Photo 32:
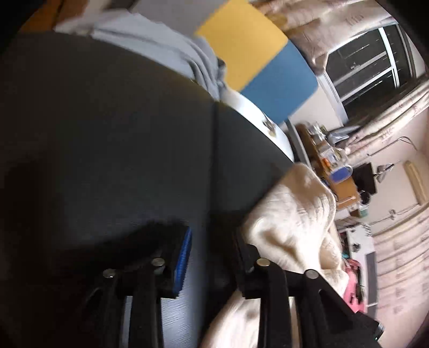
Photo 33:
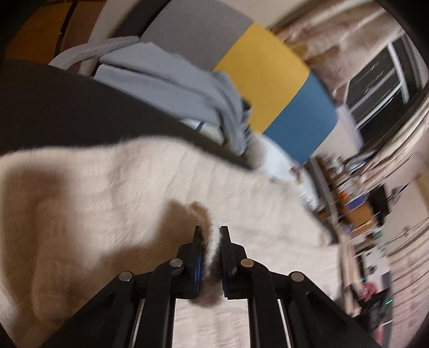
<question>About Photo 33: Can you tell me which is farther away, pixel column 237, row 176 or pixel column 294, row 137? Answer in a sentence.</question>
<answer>Pixel column 294, row 137, it's more distant.</answer>
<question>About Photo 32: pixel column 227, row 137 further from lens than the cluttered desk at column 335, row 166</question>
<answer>nope</answer>
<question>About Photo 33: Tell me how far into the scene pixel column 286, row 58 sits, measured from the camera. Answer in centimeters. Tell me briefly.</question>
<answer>Maybe 54.1 cm.</answer>
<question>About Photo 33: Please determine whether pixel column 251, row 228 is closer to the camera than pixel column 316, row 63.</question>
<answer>yep</answer>
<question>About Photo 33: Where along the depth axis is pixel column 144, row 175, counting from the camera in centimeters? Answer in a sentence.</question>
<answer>Pixel column 144, row 175 sits about 13.0 cm away.</answer>
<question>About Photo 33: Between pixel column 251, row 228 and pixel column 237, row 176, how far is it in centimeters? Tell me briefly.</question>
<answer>~6.7 cm</answer>
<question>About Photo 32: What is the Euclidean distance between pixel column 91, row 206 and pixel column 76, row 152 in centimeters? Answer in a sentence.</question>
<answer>My estimate is 5.4 cm.</answer>
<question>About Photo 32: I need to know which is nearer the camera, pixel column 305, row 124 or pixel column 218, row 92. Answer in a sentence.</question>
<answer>I'd say pixel column 218, row 92.</answer>
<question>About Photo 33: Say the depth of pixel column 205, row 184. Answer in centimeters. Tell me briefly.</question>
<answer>About 17.0 cm.</answer>
